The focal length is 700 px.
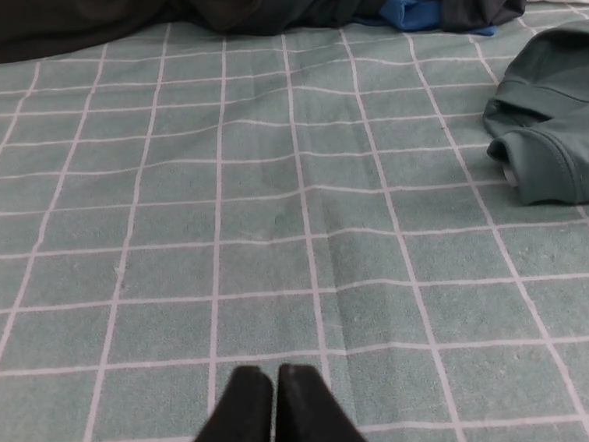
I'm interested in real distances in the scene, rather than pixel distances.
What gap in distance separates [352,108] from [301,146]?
6.0 centimetres

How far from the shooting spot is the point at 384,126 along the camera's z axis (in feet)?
1.491

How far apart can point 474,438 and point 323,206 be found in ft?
0.511

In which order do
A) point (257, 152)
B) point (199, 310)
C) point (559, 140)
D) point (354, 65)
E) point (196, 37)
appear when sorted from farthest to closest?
point (196, 37) → point (354, 65) → point (257, 152) → point (559, 140) → point (199, 310)

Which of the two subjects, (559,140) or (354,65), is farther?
(354,65)

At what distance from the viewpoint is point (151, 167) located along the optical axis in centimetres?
42.3

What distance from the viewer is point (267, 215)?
1.250 feet

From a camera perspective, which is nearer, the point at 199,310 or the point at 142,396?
the point at 142,396

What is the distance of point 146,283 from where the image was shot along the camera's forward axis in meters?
0.341

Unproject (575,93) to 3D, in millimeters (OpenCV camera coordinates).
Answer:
(174, -79, 450)

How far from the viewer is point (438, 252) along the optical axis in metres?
0.353

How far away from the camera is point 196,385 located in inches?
11.40

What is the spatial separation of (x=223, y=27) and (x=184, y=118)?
131 millimetres

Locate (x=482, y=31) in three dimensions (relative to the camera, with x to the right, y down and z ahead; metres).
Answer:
(0.147, -0.148, 0.564)

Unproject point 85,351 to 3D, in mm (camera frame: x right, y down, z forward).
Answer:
(-93, 58, 306)

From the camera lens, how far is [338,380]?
11.40 inches

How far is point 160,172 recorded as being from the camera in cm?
41.8

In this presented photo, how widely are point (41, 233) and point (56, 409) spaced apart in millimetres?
124

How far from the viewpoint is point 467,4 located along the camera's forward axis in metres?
0.561

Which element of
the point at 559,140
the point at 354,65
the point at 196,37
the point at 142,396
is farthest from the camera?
the point at 196,37

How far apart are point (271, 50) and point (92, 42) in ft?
0.483

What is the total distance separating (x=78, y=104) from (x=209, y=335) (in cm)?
25.5

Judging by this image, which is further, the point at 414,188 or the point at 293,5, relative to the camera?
the point at 293,5
